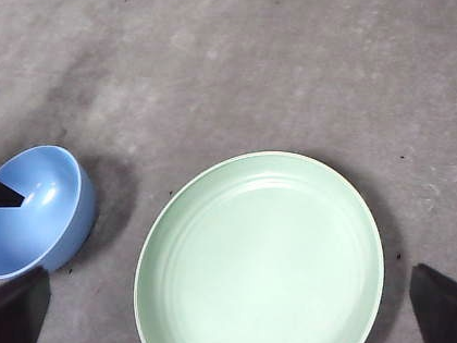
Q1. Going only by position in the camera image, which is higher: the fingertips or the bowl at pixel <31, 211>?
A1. the bowl at pixel <31, 211>

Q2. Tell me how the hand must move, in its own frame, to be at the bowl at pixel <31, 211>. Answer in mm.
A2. left 205 mm / down 158 mm / forward 351 mm

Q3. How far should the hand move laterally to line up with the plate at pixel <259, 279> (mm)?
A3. right 23 mm

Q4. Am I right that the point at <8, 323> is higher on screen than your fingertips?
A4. no

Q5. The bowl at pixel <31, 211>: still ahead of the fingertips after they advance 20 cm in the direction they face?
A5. yes

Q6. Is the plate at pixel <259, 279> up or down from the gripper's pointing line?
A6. down

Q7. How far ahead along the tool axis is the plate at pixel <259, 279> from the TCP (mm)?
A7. 221 mm

